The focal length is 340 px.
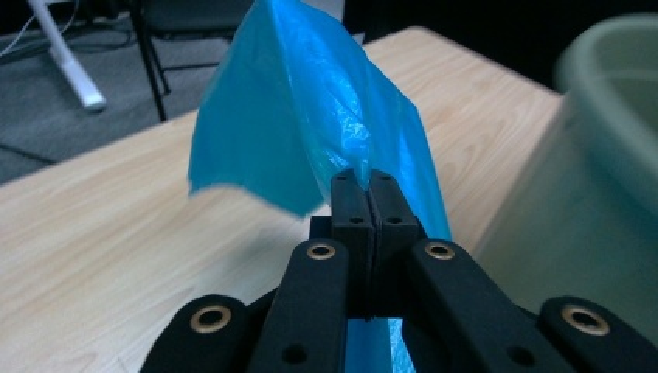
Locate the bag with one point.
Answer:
(303, 117)

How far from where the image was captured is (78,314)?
0.241 meters

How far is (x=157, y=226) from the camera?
29.5 centimetres

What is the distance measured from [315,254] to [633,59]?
0.760 ft

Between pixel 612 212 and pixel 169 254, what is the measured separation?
11.30 inches

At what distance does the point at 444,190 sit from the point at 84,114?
1438mm

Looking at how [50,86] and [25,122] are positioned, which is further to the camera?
[50,86]

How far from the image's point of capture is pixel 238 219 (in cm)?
30.9

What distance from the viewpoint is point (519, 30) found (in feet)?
3.696

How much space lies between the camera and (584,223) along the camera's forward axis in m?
0.134

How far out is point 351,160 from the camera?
12.7 centimetres

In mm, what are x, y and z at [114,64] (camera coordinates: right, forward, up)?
(-980, 1523, 558)

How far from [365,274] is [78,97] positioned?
1668 millimetres

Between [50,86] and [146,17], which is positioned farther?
[50,86]

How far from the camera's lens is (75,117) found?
4.155ft

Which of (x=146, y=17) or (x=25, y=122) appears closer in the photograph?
(x=146, y=17)

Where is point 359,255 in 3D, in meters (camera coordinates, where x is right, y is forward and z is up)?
(0.007, 0.081, -0.017)

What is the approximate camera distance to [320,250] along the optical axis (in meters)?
0.075
